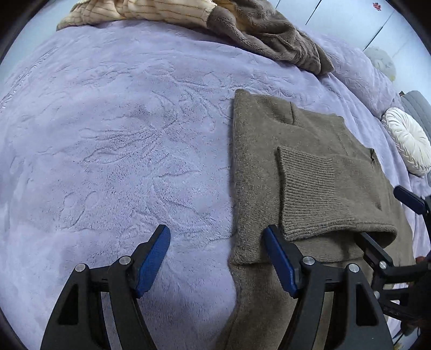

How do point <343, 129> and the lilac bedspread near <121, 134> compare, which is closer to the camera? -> lilac bedspread near <121, 134>
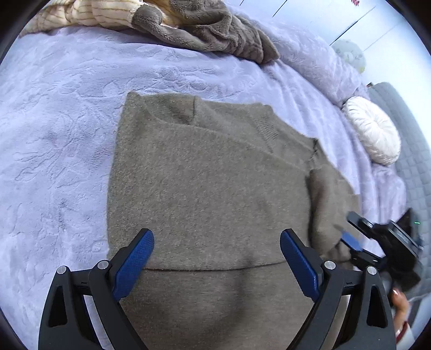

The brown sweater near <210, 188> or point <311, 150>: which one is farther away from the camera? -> point <311, 150>
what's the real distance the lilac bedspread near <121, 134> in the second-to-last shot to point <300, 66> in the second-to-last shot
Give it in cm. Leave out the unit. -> 41.1
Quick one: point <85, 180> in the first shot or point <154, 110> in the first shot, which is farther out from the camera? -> point <154, 110> in the first shot
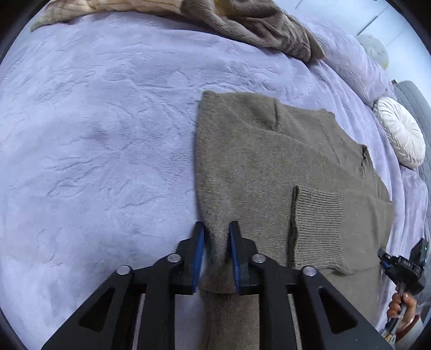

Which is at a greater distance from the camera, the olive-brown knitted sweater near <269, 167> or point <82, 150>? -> olive-brown knitted sweater near <269, 167>
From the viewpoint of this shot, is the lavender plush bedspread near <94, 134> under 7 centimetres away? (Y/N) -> N
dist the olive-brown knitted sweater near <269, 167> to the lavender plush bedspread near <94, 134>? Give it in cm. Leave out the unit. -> 14.9
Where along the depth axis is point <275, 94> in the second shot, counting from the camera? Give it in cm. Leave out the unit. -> 28.0
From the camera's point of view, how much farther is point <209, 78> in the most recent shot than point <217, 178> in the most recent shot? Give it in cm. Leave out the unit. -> 2.3
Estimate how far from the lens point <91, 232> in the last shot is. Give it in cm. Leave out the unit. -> 8.6
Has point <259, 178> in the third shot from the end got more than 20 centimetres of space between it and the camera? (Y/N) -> N
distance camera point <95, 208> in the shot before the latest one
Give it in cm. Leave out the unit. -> 11.4
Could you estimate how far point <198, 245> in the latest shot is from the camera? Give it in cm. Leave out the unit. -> 9.1
